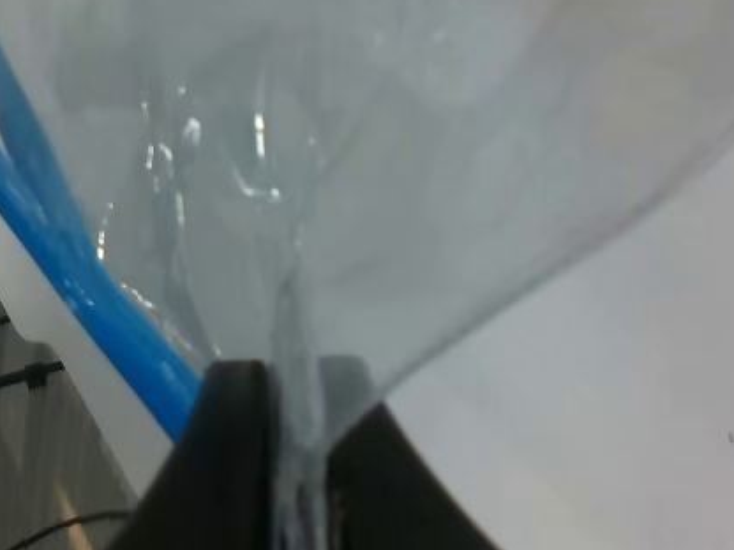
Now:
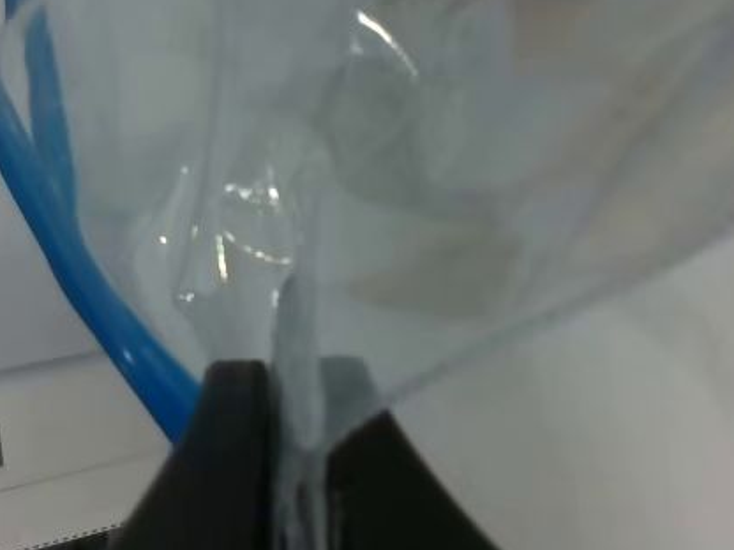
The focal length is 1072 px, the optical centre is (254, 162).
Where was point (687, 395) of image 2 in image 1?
[354, 214]
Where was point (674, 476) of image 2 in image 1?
[327, 292]
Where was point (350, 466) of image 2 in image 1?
on the gripper
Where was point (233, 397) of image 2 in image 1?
on the gripper
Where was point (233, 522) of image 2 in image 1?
on the gripper
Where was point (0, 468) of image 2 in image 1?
out of view
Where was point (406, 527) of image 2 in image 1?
on the gripper
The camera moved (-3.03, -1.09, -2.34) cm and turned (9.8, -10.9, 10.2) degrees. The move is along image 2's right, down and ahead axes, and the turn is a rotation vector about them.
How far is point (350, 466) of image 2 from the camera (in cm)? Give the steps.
Match in image 1: it moves with the camera, so can't triangulate
Depth by eye ~ 9.2 cm
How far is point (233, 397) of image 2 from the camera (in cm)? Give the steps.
Match in image 1: it moves with the camera, so can't triangulate
Depth by eye ~ 10.4 cm
